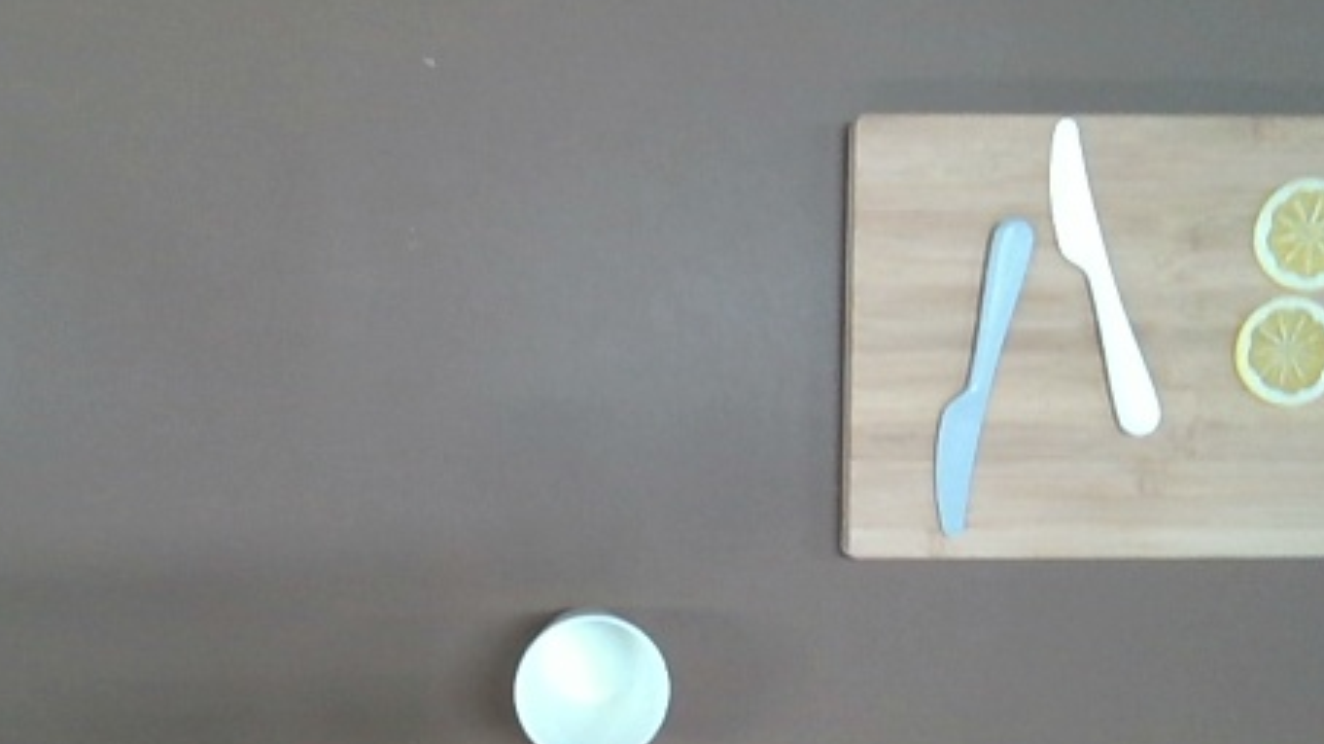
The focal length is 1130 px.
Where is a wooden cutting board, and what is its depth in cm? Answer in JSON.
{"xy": [1237, 477], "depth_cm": 62.0}
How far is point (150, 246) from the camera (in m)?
0.62
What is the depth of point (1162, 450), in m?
0.62
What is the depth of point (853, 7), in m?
0.61
